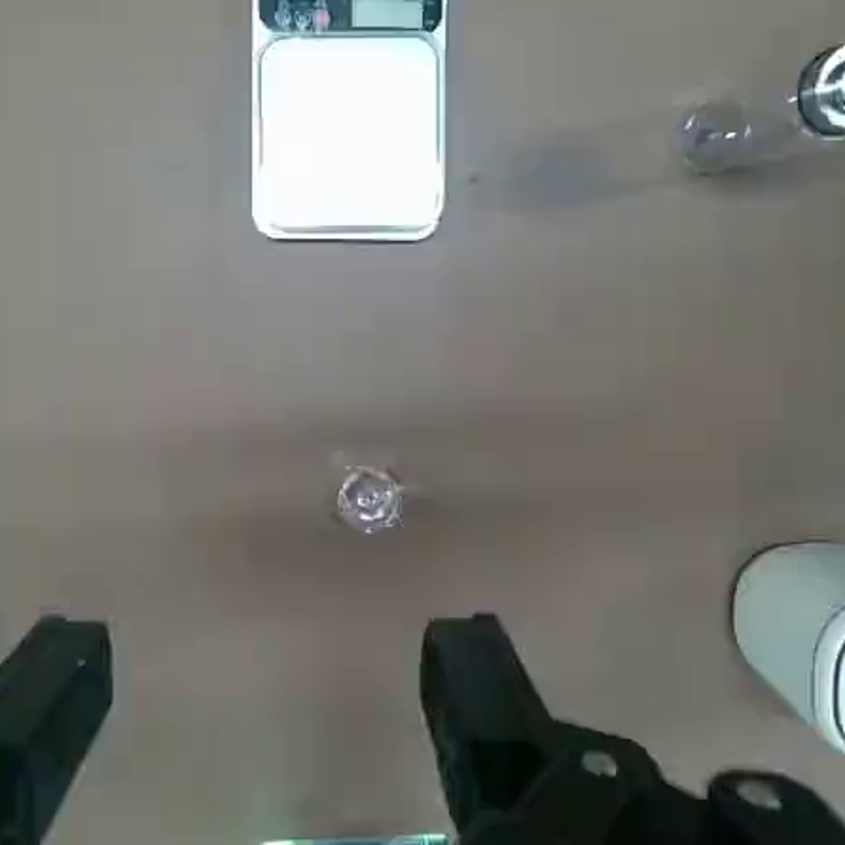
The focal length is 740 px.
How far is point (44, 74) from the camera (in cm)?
57.8
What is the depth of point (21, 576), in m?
0.65
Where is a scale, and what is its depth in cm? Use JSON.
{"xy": [347, 35], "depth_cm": 55.4}
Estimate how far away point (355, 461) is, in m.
0.63
